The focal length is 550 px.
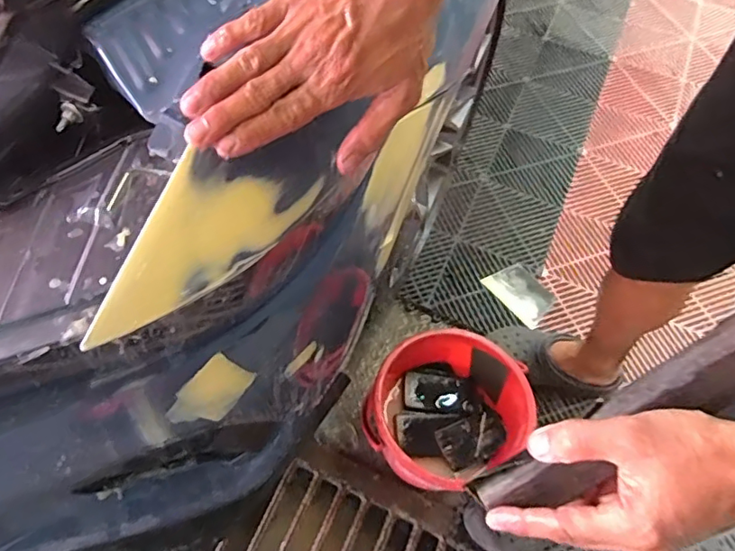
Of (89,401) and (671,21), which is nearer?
(89,401)

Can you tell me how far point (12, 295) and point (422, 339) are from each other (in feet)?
2.206

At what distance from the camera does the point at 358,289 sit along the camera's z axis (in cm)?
74.0

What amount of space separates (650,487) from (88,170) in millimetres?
434

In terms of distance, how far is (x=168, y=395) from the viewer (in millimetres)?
465

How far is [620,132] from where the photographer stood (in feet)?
5.021

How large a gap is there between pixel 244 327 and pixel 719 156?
1.637 ft

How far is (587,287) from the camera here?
1266mm

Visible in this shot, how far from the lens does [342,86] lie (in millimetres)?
358

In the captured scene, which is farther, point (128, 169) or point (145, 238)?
point (128, 169)

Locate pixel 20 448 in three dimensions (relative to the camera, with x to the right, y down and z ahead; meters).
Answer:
(-0.288, 0.144, 0.439)

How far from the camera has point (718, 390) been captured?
0.370 meters

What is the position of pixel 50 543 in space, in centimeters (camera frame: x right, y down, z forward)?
(-42.3, 35.7, 71.3)

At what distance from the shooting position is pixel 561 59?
1656 mm

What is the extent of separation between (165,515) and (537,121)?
130.1 centimetres

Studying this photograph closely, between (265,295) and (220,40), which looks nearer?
(220,40)

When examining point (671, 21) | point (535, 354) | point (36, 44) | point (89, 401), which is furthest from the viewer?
point (671, 21)

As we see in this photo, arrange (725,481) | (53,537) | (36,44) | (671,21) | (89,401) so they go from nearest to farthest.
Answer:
(725,481) < (36,44) < (89,401) < (53,537) < (671,21)

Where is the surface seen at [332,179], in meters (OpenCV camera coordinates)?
(-0.029, -0.076, 0.436)

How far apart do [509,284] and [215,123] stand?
1001 millimetres

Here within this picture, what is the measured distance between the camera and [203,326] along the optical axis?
0.463 metres

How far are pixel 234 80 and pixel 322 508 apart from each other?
89.0 centimetres

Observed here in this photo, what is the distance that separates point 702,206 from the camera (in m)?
0.636
